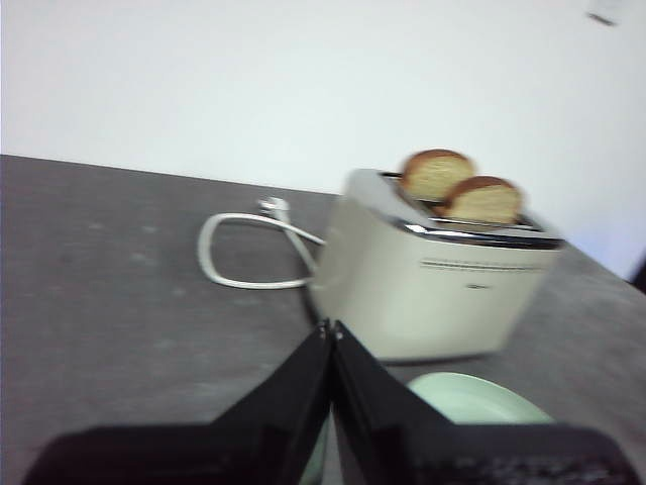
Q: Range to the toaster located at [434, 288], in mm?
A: 454 millimetres
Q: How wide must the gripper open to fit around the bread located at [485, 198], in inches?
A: 2 inches
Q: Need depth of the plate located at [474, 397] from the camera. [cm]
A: 49 centimetres
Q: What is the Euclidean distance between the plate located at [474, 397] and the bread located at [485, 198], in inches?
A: 8 inches
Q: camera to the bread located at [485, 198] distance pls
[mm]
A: 457 millimetres
